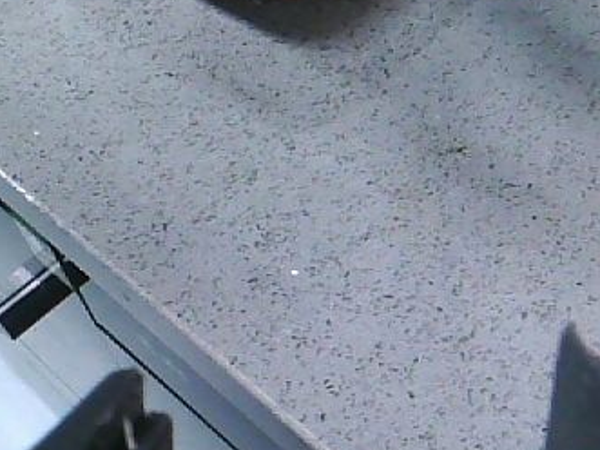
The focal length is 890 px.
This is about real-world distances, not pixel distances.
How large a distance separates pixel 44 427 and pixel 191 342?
1078 millimetres

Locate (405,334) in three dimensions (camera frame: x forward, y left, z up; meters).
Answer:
(0.360, -0.042, -0.044)

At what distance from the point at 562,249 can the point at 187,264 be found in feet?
0.531

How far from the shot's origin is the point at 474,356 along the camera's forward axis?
13.80 inches

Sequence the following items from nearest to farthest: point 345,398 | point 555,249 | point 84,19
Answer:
1. point 345,398
2. point 555,249
3. point 84,19

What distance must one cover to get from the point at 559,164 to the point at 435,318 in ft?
0.328

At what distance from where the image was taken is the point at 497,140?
16.41 inches

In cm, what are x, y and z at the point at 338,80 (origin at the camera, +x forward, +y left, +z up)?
(45.3, -1.9, 7.4)

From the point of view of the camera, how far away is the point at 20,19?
515mm

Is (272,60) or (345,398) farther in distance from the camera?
(272,60)

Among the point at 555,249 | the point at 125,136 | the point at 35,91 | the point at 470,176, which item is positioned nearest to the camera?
the point at 555,249

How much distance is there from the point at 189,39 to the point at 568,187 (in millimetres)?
219

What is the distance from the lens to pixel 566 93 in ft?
1.412

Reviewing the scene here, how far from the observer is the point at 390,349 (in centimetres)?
35.7

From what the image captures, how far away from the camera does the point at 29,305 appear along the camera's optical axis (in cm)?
69.2

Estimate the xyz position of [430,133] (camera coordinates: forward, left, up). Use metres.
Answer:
(0.425, -0.063, 0.044)

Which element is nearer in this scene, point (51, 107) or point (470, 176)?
point (470, 176)

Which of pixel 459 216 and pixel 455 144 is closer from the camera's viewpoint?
pixel 459 216

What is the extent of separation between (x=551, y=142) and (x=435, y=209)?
67mm

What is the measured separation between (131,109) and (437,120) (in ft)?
0.512

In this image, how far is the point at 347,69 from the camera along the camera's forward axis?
1.503 ft

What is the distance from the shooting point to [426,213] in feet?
1.298

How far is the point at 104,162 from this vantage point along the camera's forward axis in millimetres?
438
